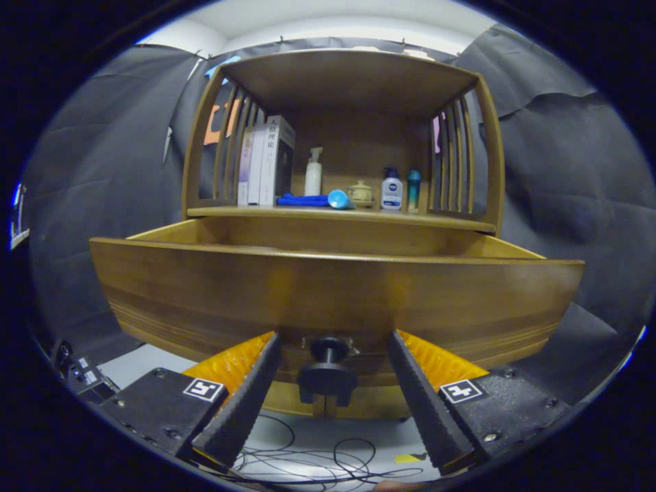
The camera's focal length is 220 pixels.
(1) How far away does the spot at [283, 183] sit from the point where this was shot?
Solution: 57.0 centimetres.
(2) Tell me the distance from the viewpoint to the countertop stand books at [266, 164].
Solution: 48.1 centimetres.
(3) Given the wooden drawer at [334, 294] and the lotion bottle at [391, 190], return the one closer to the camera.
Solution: The wooden drawer.
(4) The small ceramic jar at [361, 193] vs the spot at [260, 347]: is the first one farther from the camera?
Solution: Yes.
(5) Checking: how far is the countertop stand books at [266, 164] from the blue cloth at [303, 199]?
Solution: 13.7 centimetres.
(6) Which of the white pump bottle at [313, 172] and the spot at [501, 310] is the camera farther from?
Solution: The white pump bottle at [313, 172].
